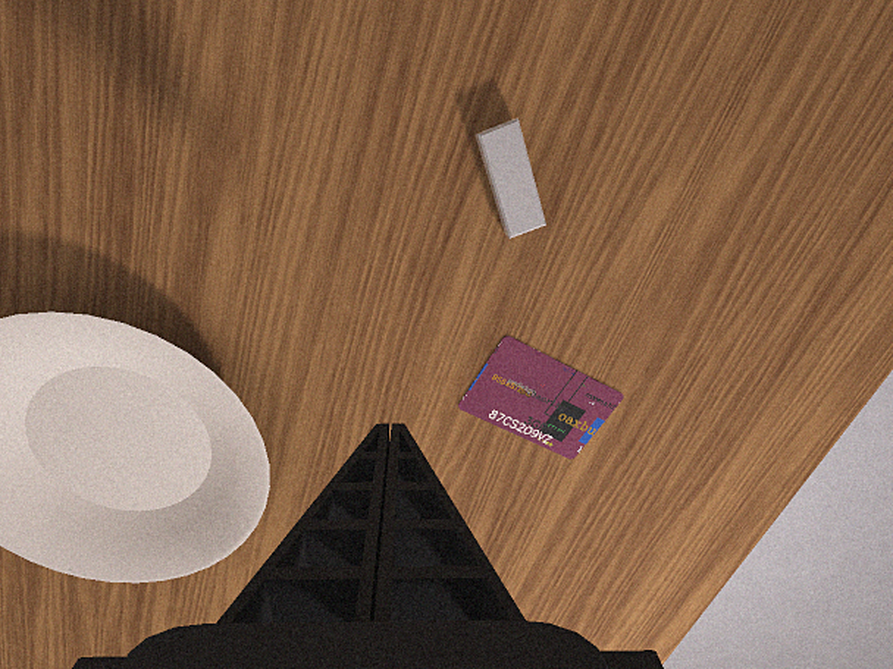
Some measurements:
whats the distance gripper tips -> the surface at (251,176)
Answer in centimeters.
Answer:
13.9 cm.
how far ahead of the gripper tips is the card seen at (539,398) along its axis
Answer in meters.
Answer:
0.080 m.
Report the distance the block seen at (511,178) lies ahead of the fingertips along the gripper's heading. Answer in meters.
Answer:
0.071 m.
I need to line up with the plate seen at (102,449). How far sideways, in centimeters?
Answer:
17.4 cm left.
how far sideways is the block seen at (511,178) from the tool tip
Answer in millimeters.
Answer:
55 mm right.
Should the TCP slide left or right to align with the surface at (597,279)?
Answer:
Right.
